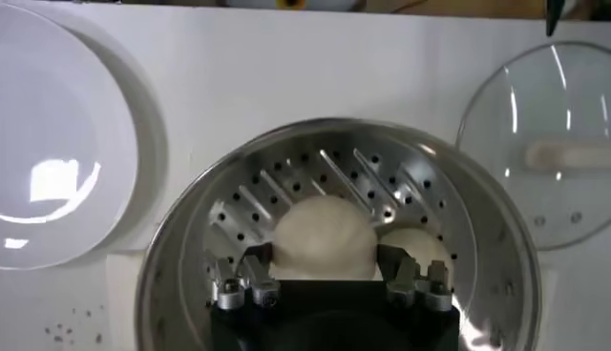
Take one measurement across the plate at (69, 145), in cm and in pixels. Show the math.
Physical span ≈ 28.1 cm
Edges: (68, 32), (68, 259)
Apparent span = 259 − 32 = 227 px
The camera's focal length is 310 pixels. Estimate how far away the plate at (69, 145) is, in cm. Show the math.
Depth = focal length × physical span ÷ apparent span = 310 × 28.1 ÷ 227 = 38.4 cm
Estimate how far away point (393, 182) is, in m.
0.282
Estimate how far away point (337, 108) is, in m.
0.413
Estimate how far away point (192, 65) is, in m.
0.394
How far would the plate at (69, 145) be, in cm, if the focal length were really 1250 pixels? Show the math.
Depth = focal length × physical span ÷ apparent span = 1250 × 28.1 ÷ 227 = 154.7 cm
